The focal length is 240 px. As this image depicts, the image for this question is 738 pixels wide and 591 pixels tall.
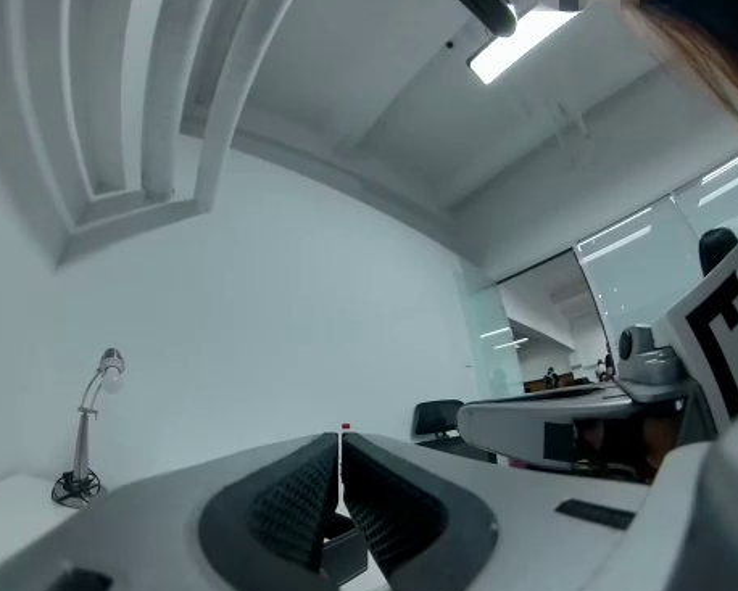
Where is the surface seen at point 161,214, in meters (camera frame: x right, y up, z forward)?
(-0.854, 0.363, 0.794)

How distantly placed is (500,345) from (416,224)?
4.614 ft

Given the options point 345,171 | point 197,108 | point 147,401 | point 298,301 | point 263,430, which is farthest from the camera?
point 345,171

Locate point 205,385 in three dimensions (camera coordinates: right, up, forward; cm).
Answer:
(-55.7, -30.5, 68.4)

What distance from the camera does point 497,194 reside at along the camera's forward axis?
2721 millimetres

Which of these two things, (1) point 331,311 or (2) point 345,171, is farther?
(2) point 345,171

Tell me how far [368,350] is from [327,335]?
0.780 feet

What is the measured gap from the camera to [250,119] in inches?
61.22

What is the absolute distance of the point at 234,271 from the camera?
920mm

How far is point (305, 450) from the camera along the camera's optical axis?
0.077 metres

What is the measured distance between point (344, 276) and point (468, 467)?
4.135 ft

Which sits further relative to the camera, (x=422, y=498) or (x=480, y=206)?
(x=480, y=206)

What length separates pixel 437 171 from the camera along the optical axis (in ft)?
8.634

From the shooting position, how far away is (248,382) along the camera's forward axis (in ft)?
2.576

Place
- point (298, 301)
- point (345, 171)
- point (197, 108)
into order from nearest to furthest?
point (298, 301) < point (197, 108) < point (345, 171)

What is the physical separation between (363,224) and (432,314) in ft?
2.561

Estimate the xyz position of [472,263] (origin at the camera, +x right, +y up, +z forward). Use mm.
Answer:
(1137, 360, 2604)

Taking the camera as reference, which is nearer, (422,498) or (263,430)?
(422,498)

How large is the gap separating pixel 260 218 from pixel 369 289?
0.700 metres

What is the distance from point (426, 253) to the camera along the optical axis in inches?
78.20

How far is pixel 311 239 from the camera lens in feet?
4.150

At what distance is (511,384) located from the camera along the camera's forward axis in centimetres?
203.8

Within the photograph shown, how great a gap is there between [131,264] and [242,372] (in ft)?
1.954
